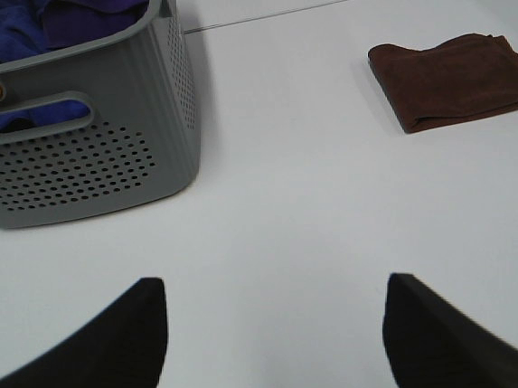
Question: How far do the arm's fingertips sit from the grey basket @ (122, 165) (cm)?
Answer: 33.2 cm

